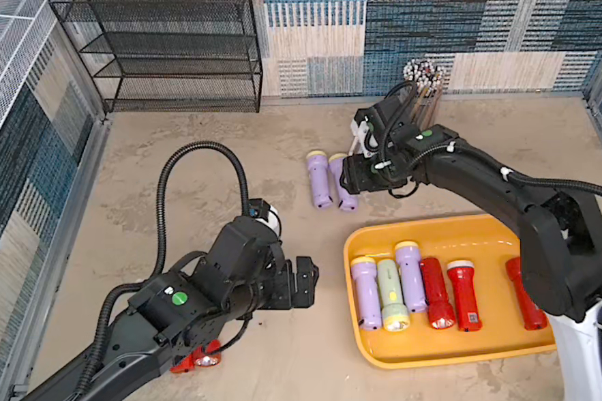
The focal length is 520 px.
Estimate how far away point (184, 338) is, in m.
0.53
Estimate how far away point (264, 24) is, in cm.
110.9
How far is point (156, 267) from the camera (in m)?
0.60
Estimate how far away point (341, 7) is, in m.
1.08
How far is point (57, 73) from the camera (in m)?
1.09
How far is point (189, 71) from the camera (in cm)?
118.9
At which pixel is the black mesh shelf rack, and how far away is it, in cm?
(153, 30), 111.0 cm
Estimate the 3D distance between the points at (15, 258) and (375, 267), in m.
0.65
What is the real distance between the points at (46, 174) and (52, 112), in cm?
13.2
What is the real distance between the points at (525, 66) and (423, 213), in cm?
45.7
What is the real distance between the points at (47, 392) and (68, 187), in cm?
76.6
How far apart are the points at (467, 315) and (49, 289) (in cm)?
78.0
